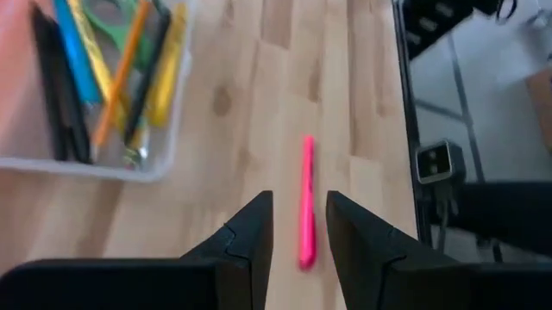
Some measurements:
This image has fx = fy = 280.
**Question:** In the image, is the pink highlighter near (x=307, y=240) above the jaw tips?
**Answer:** no

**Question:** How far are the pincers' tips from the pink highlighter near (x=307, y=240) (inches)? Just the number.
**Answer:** 6.9

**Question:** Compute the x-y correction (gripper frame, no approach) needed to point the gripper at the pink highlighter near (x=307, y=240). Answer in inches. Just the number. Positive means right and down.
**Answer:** 0.7, 4.4

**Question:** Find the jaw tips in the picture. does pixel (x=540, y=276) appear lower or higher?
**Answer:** lower

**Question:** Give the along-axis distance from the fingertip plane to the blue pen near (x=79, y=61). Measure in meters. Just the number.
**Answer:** 0.151

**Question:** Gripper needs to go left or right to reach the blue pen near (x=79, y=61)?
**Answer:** left

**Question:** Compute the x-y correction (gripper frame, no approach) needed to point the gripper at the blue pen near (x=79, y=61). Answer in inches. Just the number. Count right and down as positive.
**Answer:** -7.0, -2.1

